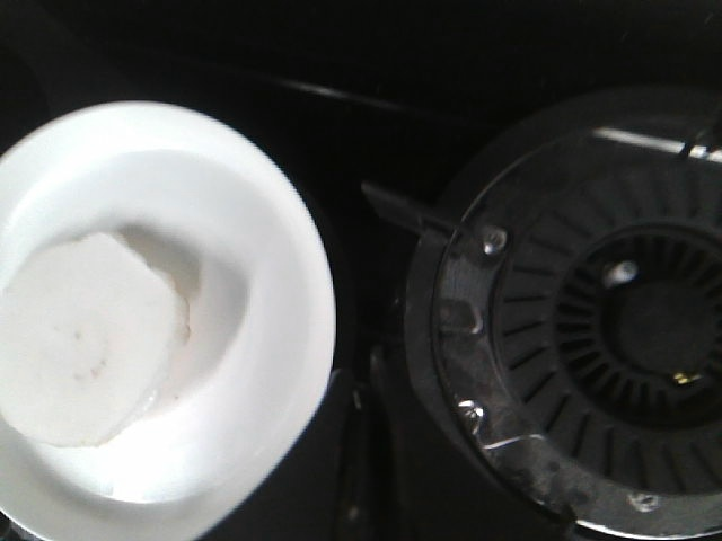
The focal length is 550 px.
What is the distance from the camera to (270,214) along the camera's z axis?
228 mm

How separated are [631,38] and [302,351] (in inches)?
7.18

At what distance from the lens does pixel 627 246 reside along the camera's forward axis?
18.9cm

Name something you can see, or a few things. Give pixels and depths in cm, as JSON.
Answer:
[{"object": "plate", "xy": [270, 258], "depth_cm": 23.0}, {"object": "egg", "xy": [91, 338], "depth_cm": 22.8}]

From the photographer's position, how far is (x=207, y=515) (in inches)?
8.59

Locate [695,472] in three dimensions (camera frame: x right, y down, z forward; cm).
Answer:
(10.9, 7.0, 18.1)

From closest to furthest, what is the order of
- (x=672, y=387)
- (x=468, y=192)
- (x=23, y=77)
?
(x=672, y=387), (x=468, y=192), (x=23, y=77)

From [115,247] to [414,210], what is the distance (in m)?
0.124

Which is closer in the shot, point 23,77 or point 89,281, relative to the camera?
point 89,281

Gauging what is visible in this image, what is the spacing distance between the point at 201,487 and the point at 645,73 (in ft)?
0.801

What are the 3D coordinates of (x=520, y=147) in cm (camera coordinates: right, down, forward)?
(6.2, -4.2, 21.3)

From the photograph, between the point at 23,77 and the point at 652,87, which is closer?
the point at 652,87

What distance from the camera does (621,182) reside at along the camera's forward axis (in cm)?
18.9

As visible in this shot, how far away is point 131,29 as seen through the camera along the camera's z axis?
0.261 m

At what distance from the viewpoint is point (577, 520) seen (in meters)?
0.196

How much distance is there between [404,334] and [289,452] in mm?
137

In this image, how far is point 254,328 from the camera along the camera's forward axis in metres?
0.230

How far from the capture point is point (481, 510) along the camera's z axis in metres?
0.073
